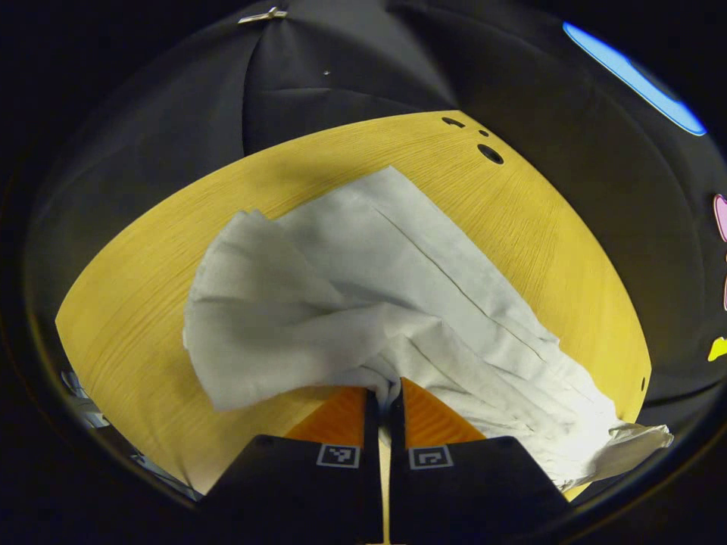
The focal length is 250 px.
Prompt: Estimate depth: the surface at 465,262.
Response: Roughly 186 mm.

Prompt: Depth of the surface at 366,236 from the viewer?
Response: Roughly 173 mm.

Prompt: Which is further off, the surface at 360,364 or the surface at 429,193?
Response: The surface at 429,193.

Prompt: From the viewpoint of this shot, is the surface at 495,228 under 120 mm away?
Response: No.

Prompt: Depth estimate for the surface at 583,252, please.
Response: Roughly 275 mm.

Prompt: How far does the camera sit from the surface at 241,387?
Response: Roughly 106 mm.

